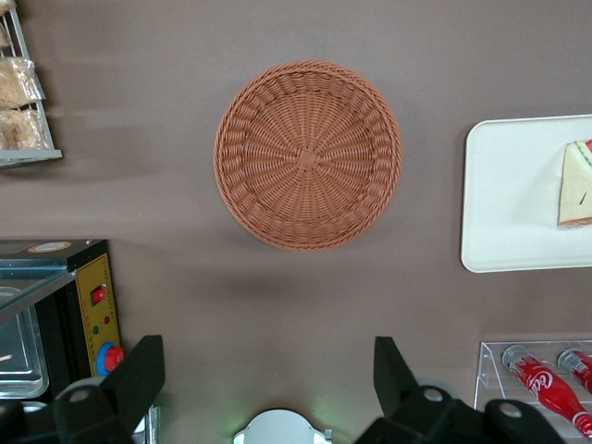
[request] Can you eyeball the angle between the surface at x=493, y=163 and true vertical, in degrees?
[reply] 89
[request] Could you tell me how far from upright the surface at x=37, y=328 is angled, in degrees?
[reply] 62
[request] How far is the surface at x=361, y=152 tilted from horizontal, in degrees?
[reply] 2
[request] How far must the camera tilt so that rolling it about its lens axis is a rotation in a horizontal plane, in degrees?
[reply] 13
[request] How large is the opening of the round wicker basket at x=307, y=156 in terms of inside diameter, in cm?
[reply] 27.4
